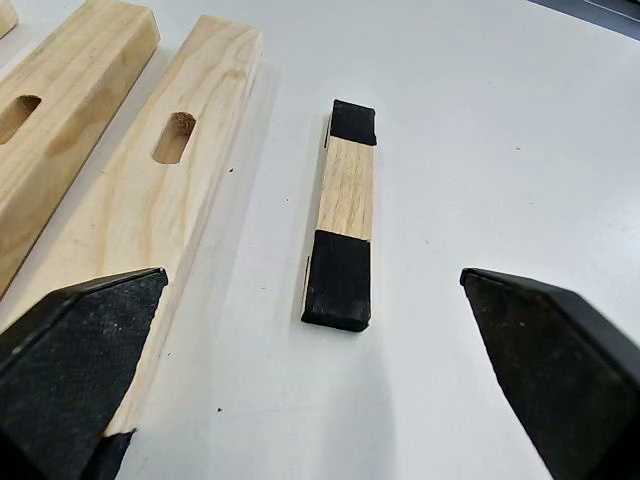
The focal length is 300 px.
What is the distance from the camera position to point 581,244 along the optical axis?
17.4 centimetres

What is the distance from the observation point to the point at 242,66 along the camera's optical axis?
0.509 feet

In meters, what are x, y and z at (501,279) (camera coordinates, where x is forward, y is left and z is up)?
(0.079, -0.048, -0.005)

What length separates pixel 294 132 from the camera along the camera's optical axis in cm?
17.2

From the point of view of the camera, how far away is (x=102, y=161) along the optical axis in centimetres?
13.2

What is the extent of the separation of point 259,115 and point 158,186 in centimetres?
8.6

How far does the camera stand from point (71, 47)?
5.34 inches

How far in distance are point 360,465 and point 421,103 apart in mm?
219

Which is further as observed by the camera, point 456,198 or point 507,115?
point 507,115

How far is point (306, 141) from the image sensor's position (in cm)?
17.0

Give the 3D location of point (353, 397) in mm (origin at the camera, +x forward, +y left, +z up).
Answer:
(109, -14, -49)

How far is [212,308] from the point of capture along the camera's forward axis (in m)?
0.114

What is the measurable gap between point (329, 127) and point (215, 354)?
0.133 meters

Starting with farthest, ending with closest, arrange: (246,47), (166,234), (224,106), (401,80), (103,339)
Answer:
1. (401,80)
2. (246,47)
3. (224,106)
4. (166,234)
5. (103,339)

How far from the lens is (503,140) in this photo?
0.211m

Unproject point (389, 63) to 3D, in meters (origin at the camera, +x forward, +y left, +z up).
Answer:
(0.233, -0.056, 0.150)

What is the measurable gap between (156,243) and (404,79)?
213 millimetres

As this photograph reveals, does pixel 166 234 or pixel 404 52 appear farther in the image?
pixel 404 52

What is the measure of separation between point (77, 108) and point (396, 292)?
15.0 cm

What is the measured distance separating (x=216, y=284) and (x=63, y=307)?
59mm

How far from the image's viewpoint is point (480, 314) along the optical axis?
0.284 feet

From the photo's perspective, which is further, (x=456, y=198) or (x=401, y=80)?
(x=401, y=80)

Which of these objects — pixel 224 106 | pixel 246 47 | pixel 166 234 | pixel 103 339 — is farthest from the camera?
pixel 246 47
